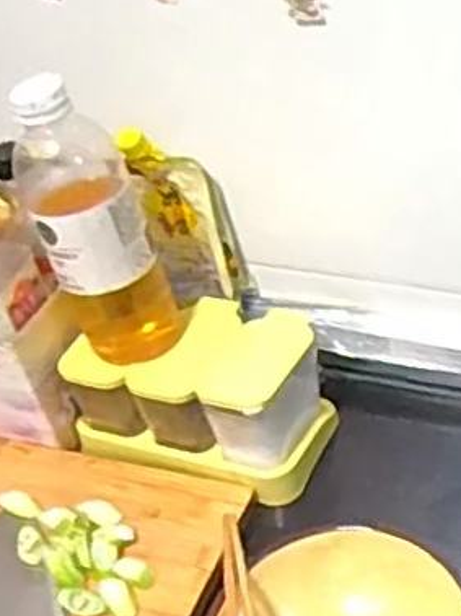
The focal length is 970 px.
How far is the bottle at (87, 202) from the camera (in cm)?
77.5
